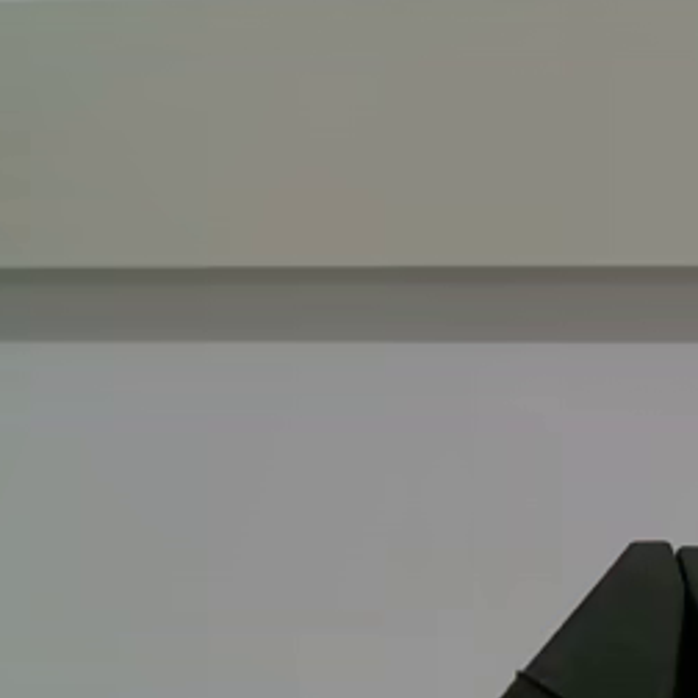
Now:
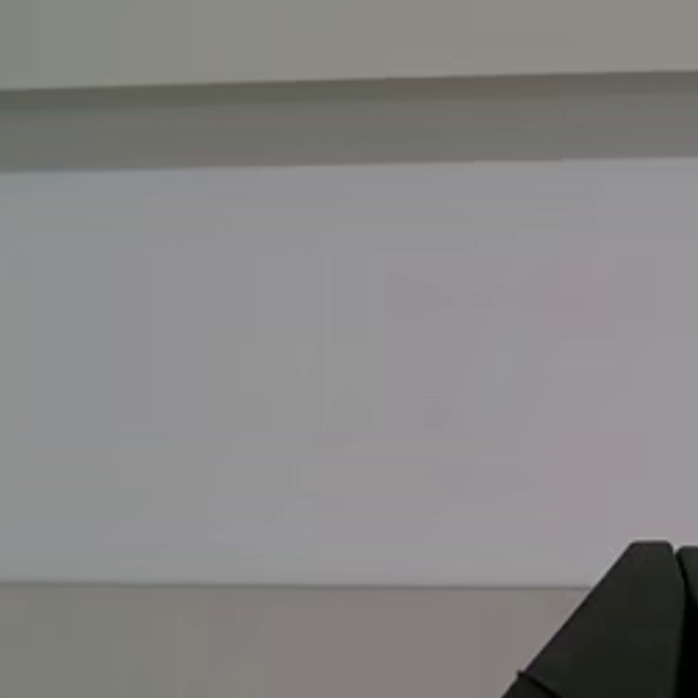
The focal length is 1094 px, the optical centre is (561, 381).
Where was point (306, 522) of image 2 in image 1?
out of view
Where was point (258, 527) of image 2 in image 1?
out of view
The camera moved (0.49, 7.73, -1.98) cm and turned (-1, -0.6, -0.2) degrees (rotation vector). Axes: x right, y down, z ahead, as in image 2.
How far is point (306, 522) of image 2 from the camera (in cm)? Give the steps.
Match in image 1: out of view, so can't triangulate
Estimated depth ~ 56.6 cm
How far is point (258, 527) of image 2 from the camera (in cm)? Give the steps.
Match in image 1: out of view, so can't triangulate
Estimated depth ~ 57.0 cm
